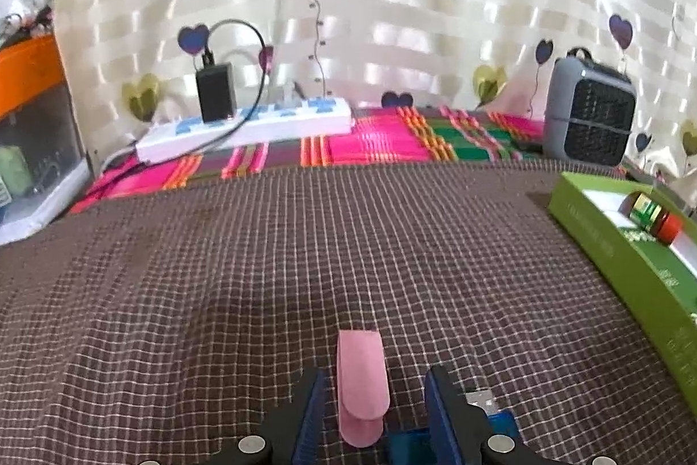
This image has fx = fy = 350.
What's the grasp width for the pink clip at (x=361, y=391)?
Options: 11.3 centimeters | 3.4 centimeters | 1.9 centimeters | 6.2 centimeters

1.9 centimeters

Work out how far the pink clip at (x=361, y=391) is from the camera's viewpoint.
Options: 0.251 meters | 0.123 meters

0.123 meters

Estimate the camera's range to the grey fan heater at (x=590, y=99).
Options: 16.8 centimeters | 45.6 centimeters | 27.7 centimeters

27.7 centimeters

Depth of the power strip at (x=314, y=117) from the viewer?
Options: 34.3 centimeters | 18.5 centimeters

34.3 centimeters

